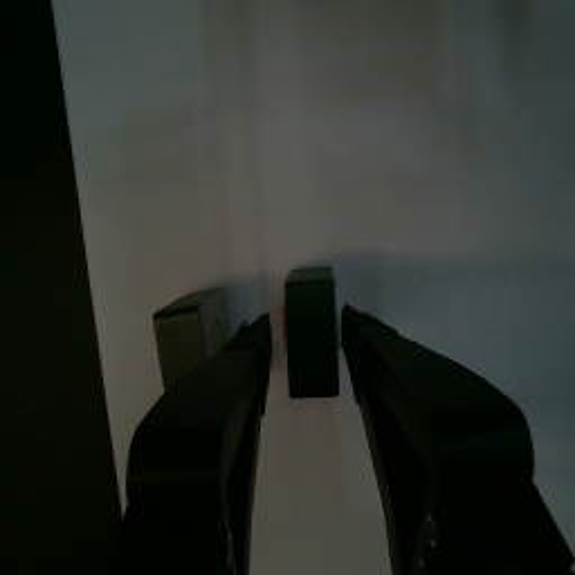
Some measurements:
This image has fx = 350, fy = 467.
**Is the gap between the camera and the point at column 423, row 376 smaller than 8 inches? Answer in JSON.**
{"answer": true}

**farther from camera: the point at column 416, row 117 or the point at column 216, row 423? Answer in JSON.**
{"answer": "point at column 416, row 117"}

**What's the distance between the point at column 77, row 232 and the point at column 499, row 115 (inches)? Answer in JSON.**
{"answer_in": 8.5}

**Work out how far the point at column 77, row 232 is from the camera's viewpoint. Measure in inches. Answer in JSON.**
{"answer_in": 7.3}

